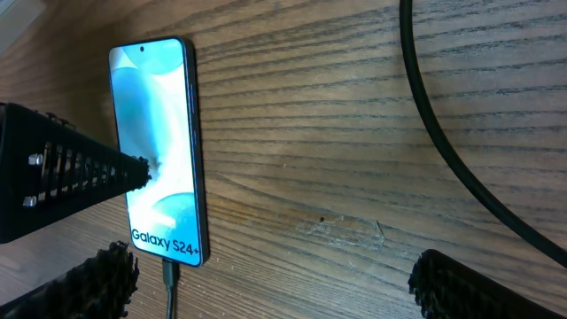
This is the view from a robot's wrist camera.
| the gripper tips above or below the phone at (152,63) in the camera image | Below. |
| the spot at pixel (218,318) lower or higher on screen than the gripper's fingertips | Lower. |
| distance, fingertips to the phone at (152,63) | 16 centimetres. |
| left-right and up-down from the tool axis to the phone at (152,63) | 8 centimetres to the left, 5 centimetres up. |
